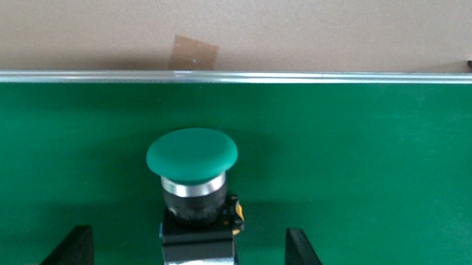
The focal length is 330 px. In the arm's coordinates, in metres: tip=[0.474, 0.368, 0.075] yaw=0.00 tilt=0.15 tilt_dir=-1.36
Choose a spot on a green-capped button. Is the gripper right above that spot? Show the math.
Green-capped button: pixel (191, 201)
Going straight down, the gripper lands at: (192, 236)
Gap right in the image: about 0.001 m
Gap up in the image: about 0.027 m
Image right, in the arm's axes = (cos(yaw), sin(yaw)) = (cos(0.00), sin(0.00)) = (1.000, 0.000)
Image up, in the arm's axes = (-sin(yaw), cos(yaw)) = (0.000, 1.000)
Move = gap right * image right + gap up * image up = 0.001 * (1.000, 0.000) + 0.027 * (0.000, 1.000) = (0.001, 0.027) m
Target = tip + move = (0.474, 0.368) + (0.001, 0.027) = (0.475, 0.395) m
Distance to move = sqrt(0.001^2 + 0.027^2) = 0.027 m
Lined up (within 0.02 m)? 0.027 >= 0.02, so no
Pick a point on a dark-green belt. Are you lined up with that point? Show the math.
Dark-green belt: pixel (381, 166)
Going straight down, the gripper lands at: (192, 236)
Gap right in the image: about 0.098 m
Gap up in the image: about 0.030 m
Image right, in the arm's axes = (cos(yaw), sin(yaw)) = (cos(0.00), sin(0.00)) = (1.000, 0.000)
Image up, in the arm's axes = (-sin(yaw), cos(yaw)) = (0.000, 1.000)
Move = gap right * image right + gap up * image up = 0.098 * (1.000, 0.000) + 0.030 * (0.000, 1.000) = (0.098, 0.030) m
Target = tip + move = (0.474, 0.368) + (0.098, 0.030) = (0.572, 0.398) m
Distance to move = sqrt(0.098^2 + 0.030^2) = 0.102 m
Lined up (within 0.02 m)? 0.102 >= 0.02, so no
